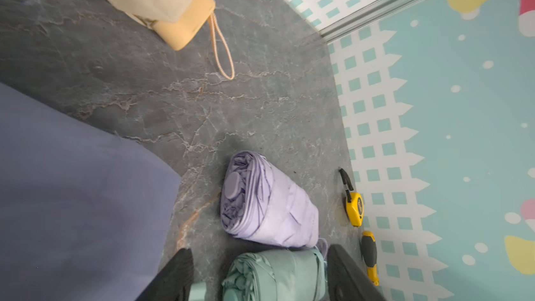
**Question:** Is the gap between the gripper fingertips and the mint umbrella near <274, 282> at most 2 inches, measured in a straight line? Answer yes or no.
**Answer:** no

**Question:** Hey, in this wrist-cam shot, is the lilac umbrella near <268, 210> down or up from the mint umbrella near <274, 282>?
**Answer:** up

